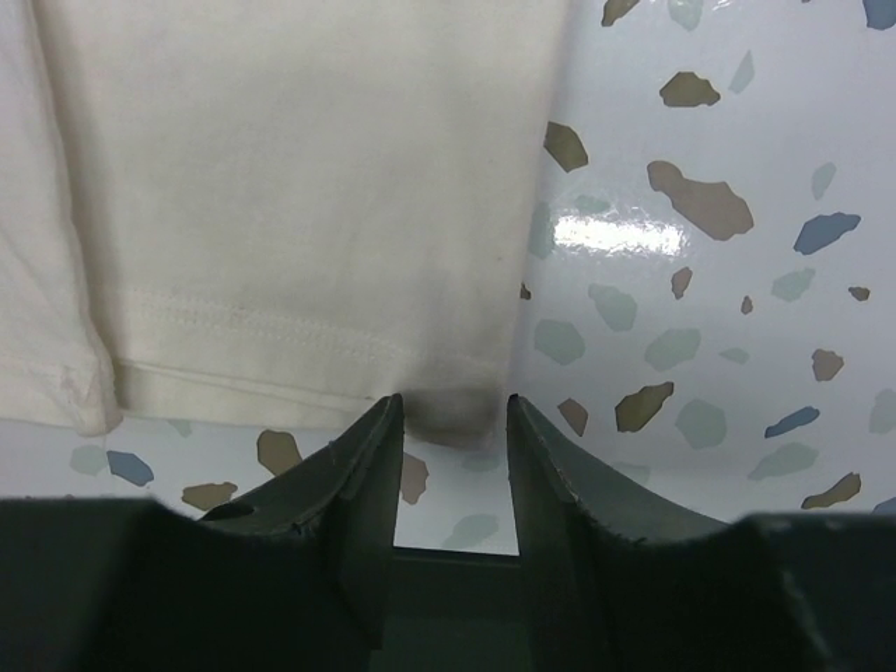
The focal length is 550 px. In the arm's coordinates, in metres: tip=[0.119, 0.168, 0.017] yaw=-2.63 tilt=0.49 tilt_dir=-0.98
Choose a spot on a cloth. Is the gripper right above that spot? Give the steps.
Cloth: pixel (303, 175)
Going straight down, the gripper lands at: (455, 397)
Offset right in the picture ≈ -0.036 m
Offset up in the picture ≈ 0.061 m
Picture right, in the arm's axes = (cos(yaw), sin(yaw)) = (cos(-2.63), sin(-2.63)) = (-0.872, -0.490)
Picture up, in the arm's axes = (-sin(yaw), cos(yaw)) = (0.490, -0.872)
Move = offset right × picture right + offset up × picture up = -0.036 × (-0.872, -0.490) + 0.061 × (0.490, -0.872) = (0.061, -0.036) m
Target = tip + move = (0.119, 0.168) + (0.061, -0.036) = (0.180, 0.132) m
Distance to move = √(0.061² + (-0.036)²) = 0.071 m
Lined up (within 0.02 m)? 0.071 ≥ 0.02, so no
